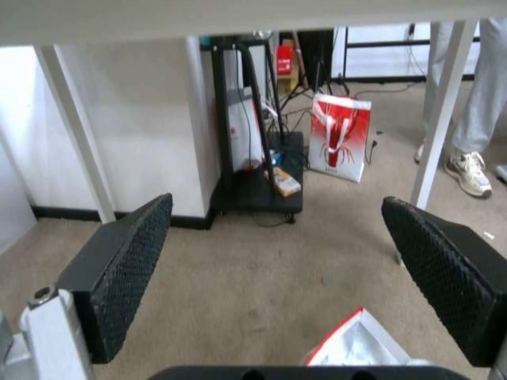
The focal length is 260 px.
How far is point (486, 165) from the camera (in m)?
1.347
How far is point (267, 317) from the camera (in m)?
0.812
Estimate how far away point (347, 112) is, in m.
1.242
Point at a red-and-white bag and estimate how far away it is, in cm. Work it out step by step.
Pixel: (338, 137)
Endpoints: (310, 134), (366, 141)
Size in pixels = √((366 − 310)² + (141 − 134)²) = 56 px
Actual size ≈ 27.9 cm
Depth = focal length × actual size ÷ size in pixels = 260 × 27.9 ÷ 56 = 129.5 cm
